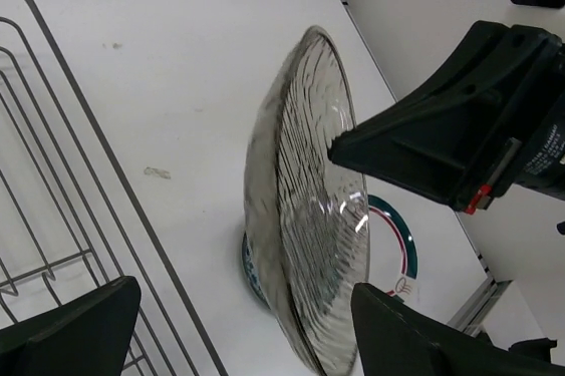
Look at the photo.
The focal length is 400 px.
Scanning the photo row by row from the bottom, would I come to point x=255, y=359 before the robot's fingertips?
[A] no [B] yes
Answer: [B] yes
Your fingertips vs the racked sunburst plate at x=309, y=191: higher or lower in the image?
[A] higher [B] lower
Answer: [B] lower
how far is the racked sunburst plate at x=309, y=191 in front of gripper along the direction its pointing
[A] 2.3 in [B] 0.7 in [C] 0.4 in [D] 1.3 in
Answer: [A] 2.3 in
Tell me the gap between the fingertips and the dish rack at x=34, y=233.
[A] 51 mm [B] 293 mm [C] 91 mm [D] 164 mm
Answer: [B] 293 mm
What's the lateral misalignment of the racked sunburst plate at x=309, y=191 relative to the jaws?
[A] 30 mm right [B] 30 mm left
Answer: [A] 30 mm right
